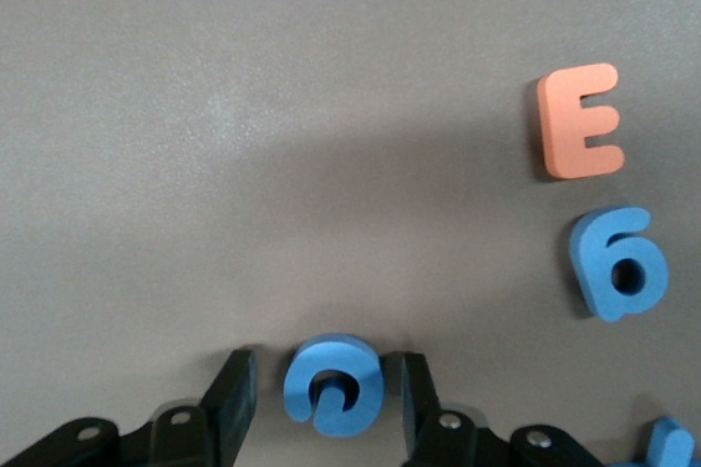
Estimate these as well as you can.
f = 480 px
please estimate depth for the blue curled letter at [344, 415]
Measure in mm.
approx. 152 mm
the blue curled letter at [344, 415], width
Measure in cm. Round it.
approx. 3 cm
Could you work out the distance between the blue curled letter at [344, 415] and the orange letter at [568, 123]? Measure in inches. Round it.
approx. 4 in
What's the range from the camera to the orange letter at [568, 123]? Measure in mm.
approx. 139 mm
